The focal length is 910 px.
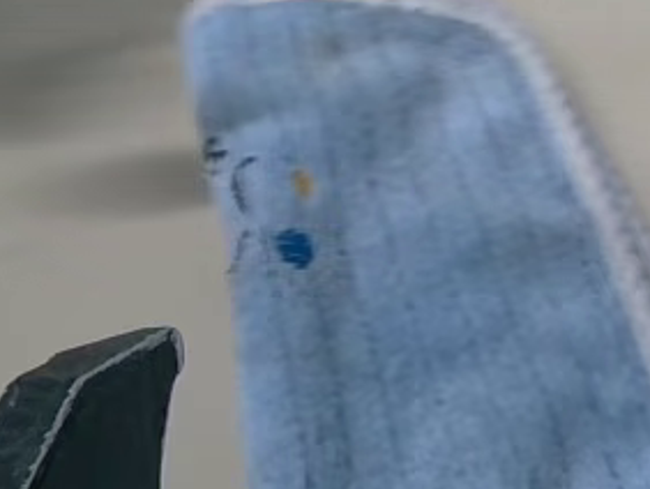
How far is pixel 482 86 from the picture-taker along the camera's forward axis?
25.3cm

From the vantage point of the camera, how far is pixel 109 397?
0.272ft

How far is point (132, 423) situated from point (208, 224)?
0.461 ft

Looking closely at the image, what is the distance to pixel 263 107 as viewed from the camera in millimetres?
247

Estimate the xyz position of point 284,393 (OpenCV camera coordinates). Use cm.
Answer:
(-0.9, 3.3, 20.2)

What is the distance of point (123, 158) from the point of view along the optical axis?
0.238m

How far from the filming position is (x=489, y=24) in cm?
26.6

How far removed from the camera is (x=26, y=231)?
8.88 inches

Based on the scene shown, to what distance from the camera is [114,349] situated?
93mm

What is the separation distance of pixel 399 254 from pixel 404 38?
7.3cm

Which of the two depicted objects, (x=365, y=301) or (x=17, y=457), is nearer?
(x=17, y=457)

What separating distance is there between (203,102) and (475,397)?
0.354 feet

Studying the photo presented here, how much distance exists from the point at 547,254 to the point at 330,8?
9.9 cm

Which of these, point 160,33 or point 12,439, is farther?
point 160,33

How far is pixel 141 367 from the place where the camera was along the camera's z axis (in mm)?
93

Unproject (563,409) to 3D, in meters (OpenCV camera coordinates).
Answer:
(0.053, 0.037, 0.200)

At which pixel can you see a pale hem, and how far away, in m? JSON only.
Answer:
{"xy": [646, 298], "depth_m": 0.216}

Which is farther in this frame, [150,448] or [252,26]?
[252,26]
